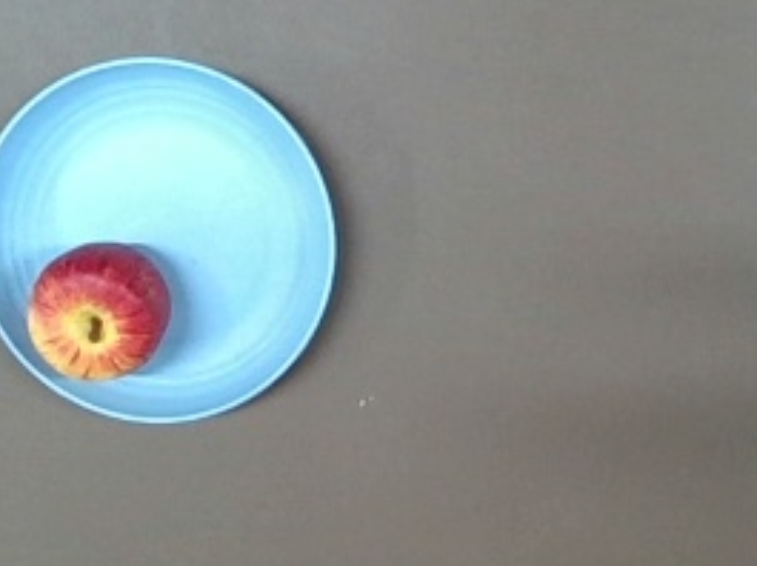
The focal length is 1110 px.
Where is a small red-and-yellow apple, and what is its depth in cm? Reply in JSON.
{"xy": [98, 307], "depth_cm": 56.7}
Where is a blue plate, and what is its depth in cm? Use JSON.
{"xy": [155, 155], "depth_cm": 61.1}
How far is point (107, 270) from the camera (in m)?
0.571
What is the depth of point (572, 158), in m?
0.617
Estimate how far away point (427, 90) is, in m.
0.611
